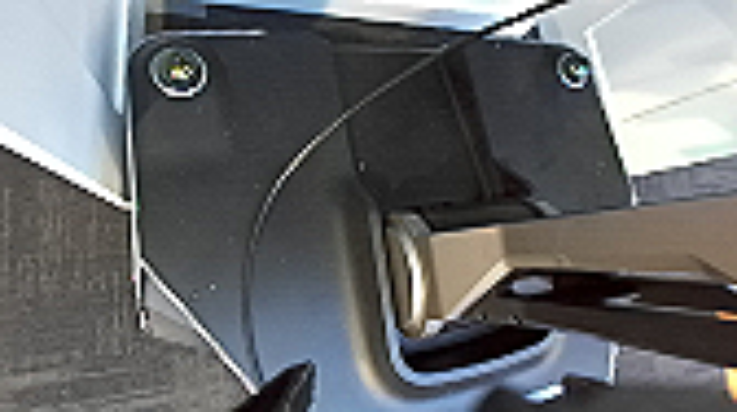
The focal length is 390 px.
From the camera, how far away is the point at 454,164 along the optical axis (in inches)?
20.54

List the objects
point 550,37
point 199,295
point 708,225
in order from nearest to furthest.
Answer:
1. point 708,225
2. point 199,295
3. point 550,37

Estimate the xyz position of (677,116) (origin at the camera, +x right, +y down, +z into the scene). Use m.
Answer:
(0.524, -0.169, 0.650)

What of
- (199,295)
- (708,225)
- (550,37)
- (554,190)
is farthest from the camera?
(550,37)

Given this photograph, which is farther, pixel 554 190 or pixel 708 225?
pixel 554 190

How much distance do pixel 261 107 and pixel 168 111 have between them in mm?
93

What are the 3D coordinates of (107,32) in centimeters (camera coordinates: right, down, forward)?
(-28.1, -20.2, 42.8)

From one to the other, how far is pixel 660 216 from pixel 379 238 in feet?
0.805

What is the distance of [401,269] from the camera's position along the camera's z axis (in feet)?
1.215

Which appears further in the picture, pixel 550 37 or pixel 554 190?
pixel 550 37

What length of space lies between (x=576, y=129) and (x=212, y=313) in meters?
0.543

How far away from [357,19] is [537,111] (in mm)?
422

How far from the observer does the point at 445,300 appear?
1.068ft

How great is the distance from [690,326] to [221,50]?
18.24 inches

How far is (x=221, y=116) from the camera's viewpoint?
41.5cm

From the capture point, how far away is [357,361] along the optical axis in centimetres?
39.4

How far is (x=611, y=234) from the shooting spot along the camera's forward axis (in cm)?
19.9

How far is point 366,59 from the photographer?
54.5cm

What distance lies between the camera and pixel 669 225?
17.6 centimetres

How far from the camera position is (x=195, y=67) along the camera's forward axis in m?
0.406

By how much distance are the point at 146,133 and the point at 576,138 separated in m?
0.555

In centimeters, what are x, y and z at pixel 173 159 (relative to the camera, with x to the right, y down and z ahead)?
(-18.9, -5.7, 39.0)
